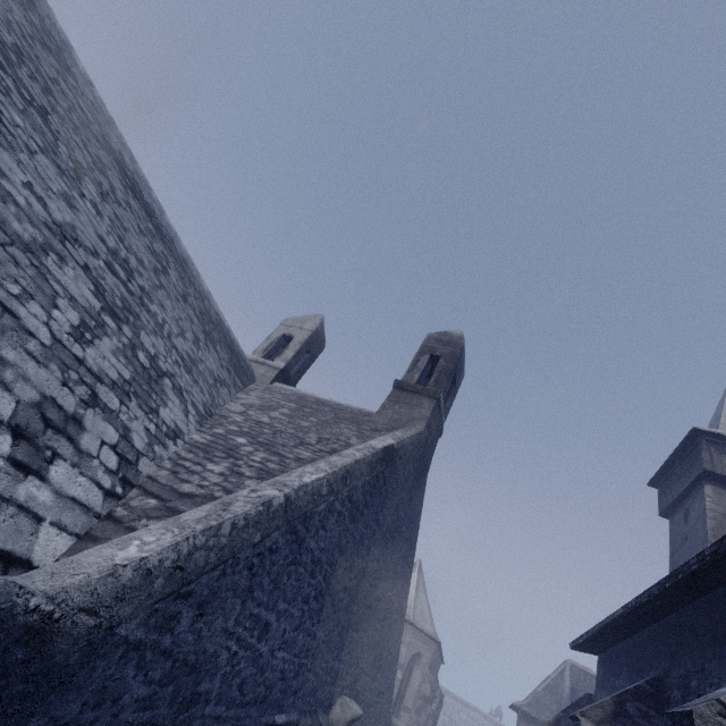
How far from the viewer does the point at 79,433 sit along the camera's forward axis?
3.16 m

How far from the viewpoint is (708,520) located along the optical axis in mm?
11766

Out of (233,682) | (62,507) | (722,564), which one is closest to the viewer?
(62,507)

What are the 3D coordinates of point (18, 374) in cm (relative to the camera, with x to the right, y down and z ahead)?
(-261, 9, 275)

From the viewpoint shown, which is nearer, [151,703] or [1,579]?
[1,579]

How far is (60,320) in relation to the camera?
345 cm

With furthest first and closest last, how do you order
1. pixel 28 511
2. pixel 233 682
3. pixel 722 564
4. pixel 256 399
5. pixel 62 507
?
pixel 256 399 → pixel 722 564 → pixel 233 682 → pixel 62 507 → pixel 28 511

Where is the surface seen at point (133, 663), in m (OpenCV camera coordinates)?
(-1.47, 1.92, 2.32)

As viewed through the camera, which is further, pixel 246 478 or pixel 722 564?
pixel 722 564

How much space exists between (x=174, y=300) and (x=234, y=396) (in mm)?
2683

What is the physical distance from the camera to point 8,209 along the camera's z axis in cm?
330

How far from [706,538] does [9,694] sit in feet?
53.9

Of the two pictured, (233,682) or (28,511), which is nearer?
(28,511)

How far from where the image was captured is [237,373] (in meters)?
9.78

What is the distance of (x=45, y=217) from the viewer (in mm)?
3820

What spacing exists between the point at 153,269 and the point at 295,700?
23.6 ft

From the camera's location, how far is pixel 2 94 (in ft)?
12.7

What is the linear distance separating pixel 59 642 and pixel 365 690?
9155 millimetres

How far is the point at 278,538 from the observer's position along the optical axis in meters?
3.60

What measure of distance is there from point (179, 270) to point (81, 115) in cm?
303

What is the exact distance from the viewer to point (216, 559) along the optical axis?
9.21 ft

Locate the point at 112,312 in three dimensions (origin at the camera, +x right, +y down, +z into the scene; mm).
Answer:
(-3077, -621, 4465)

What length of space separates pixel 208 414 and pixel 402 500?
4628mm
